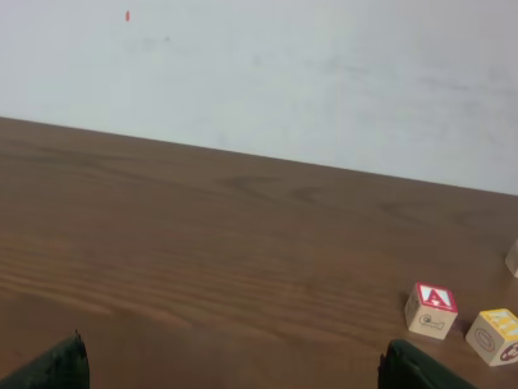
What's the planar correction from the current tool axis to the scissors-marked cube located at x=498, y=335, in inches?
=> 7.8in to the right, 5.8in down.
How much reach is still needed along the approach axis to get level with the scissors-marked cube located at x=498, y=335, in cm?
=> Roughly 16.8cm.
